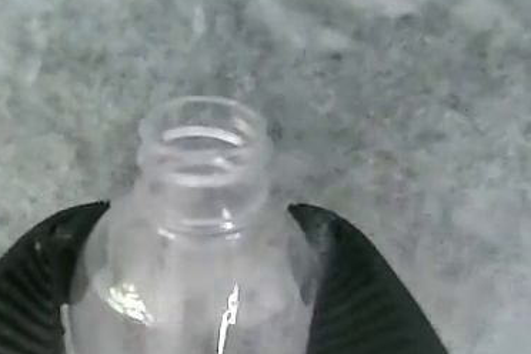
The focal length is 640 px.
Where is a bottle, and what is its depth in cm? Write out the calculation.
Pixel: (193, 286)
Opposite edges: (73, 279), (316, 279)
Apparent span = 316 - 73 = 243 px
True span ~ 4.2 cm
Distance from the camera = focal length * true span / apparent span = 640 * 4.2 / 243 = 11.1 cm
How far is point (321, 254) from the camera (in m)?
0.115
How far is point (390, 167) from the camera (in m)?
0.129
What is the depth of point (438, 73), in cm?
12.1
